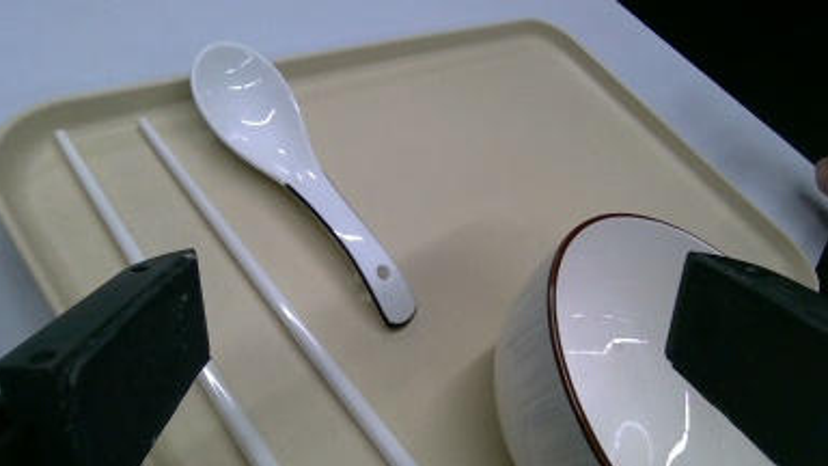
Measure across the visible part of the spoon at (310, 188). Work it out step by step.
True span ≈ 13.5 cm
Opposite edges: (206, 48), (409, 319)
Span in the image = sqrt((409 - 206)^2 + (319 - 48)^2) = 339 px
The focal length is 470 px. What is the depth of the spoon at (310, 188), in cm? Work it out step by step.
Depth = focal length * true span / span in the image = 470 * 13.5 / 339 = 18.7 cm
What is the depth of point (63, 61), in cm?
19.0
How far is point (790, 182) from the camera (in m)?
0.390
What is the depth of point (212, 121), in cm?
18.2
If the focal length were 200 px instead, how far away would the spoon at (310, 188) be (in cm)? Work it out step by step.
Depth = focal length * true span / span in the image = 200 * 13.5 / 339 = 8.0 cm
